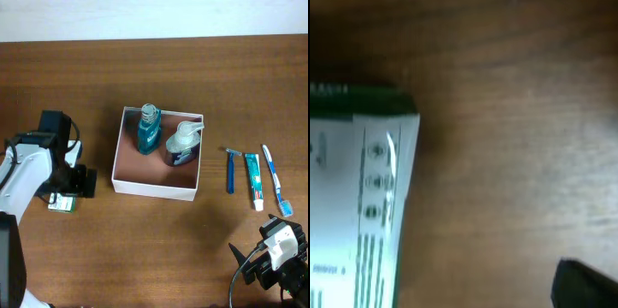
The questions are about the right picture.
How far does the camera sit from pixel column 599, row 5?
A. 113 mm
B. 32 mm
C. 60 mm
A
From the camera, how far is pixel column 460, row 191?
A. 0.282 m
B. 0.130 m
B
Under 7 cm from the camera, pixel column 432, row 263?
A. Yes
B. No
B
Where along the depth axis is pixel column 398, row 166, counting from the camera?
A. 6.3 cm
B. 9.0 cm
B
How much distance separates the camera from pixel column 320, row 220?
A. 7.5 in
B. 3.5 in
B
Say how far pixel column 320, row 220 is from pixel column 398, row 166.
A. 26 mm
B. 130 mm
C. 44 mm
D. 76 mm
A
